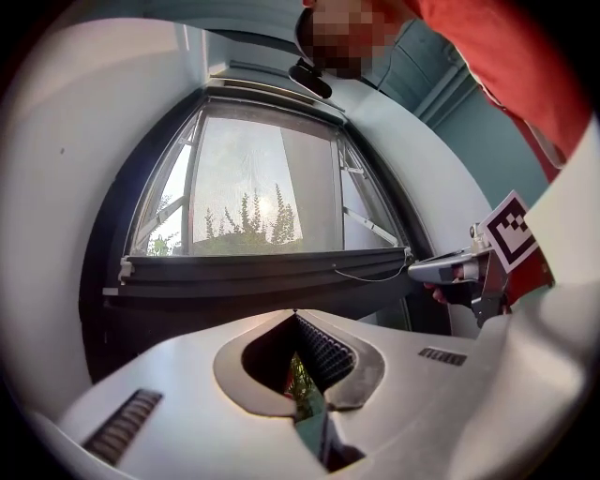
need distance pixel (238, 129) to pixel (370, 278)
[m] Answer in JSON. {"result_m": 0.741}
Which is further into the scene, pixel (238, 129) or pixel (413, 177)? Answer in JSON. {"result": "pixel (238, 129)"}
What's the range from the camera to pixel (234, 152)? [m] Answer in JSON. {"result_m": 0.507}
